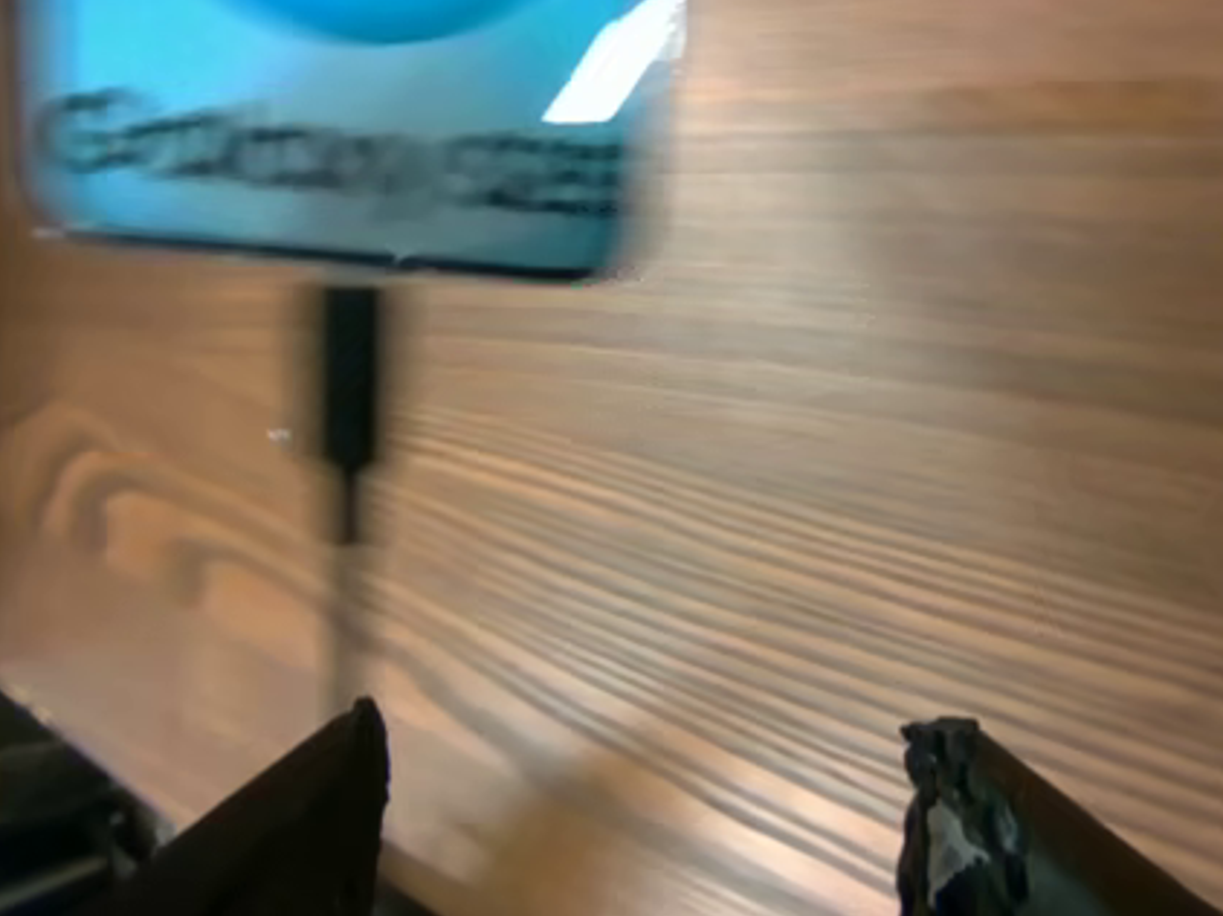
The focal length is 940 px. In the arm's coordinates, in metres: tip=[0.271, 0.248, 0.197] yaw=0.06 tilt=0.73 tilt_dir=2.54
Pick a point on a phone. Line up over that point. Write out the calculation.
Phone: at (346, 79)
Where the gripper would land: (1084, 538)
Gap right in the image ≈ -0.034 m
Gap up in the image ≈ 0.071 m
Image right, in the arm's axes = (cos(yaw), sin(yaw)) = (cos(0.06), sin(0.06)) = (0.998, 0.060)
Image up, in the arm's axes = (-sin(yaw), cos(yaw)) = (-0.060, 0.998)
Move = gap right × image right + gap up × image up = -0.034 × (0.998, 0.060) + 0.071 × (-0.060, 0.998) = (-0.038, 0.069) m
Goal = tip + move = (0.271, 0.248) + (-0.038, 0.069) = (0.233, 0.317) m
Distance to move = √((-0.038)² + 0.069²) = 0.079 m
Lined up to begin with (within 0.02 m)? 0.079 ≥ 0.02, so no
